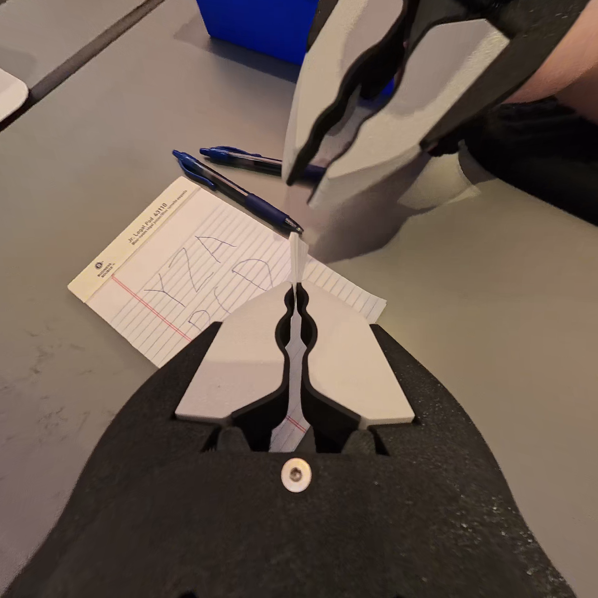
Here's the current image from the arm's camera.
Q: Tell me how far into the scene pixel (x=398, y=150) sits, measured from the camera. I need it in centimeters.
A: 11.0 cm
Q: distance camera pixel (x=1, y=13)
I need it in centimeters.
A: 30.7 cm
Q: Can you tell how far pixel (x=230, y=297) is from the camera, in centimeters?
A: 18.6 cm
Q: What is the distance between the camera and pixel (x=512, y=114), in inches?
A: 8.2 in
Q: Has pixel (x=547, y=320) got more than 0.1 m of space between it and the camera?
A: yes
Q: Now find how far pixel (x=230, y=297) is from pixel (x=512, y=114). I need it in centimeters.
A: 27.6 cm
